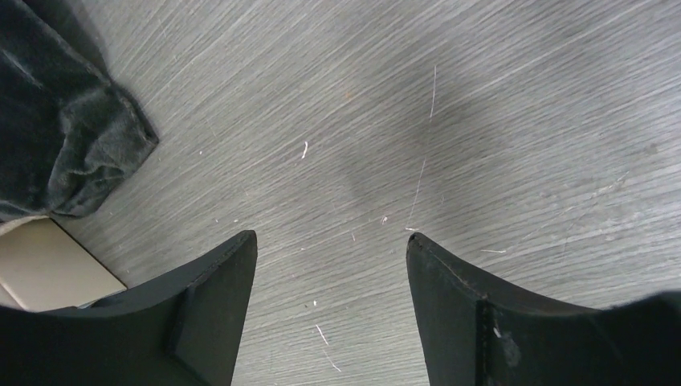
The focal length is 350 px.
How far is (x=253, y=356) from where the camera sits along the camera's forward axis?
0.975 ft

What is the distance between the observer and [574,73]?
0.163 meters

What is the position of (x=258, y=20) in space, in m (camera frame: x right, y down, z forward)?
(-0.054, -0.122, 0.239)

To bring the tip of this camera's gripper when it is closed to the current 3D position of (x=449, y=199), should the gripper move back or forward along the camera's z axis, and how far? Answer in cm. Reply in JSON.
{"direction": "forward", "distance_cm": 5.1}

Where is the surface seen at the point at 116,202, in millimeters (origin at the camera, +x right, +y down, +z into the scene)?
(-226, 5, 353)

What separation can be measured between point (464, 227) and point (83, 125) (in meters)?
0.317

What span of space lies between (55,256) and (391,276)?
14.59 inches

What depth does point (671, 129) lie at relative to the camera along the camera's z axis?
151mm

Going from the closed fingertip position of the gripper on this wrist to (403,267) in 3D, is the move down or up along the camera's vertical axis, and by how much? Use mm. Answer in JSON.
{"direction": "down", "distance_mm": 26}

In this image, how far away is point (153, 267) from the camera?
0.342 metres

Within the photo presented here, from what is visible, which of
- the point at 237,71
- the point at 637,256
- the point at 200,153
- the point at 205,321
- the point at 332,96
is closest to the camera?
the point at 205,321

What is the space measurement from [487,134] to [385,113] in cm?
5.9

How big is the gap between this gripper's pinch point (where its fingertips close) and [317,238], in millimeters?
98

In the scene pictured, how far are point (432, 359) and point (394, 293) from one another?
0.113 metres

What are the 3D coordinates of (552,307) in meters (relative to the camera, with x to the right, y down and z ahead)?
(0.044, 0.022, 0.070)

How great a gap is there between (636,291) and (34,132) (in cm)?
43.0

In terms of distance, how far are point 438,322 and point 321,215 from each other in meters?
0.145

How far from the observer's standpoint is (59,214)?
355 millimetres

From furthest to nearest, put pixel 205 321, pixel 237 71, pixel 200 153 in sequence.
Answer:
1. pixel 200 153
2. pixel 237 71
3. pixel 205 321

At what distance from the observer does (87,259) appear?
383 mm

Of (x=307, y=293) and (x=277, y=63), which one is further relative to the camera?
(x=307, y=293)

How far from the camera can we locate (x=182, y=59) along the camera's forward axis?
278mm

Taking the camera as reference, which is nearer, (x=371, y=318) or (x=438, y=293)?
(x=438, y=293)

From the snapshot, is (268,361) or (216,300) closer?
(216,300)

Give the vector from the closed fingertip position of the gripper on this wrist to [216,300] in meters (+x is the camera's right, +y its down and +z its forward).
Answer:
(-0.032, 0.012, -0.048)

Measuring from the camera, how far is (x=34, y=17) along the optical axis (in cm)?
28.9

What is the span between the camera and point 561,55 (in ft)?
0.540
